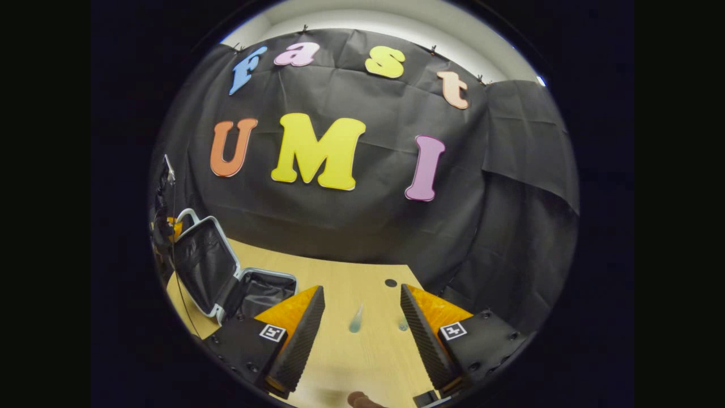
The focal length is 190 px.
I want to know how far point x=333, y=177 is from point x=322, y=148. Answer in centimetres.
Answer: Approximately 14.4 centimeters
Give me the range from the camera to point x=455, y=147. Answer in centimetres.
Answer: Approximately 73.8 centimeters
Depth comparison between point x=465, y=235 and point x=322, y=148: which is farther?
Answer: Point x=465, y=235
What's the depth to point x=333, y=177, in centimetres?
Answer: Approximately 72.9 centimeters
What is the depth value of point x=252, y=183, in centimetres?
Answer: Approximately 71.4 centimeters
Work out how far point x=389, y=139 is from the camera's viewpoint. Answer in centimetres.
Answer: Approximately 69.9 centimeters
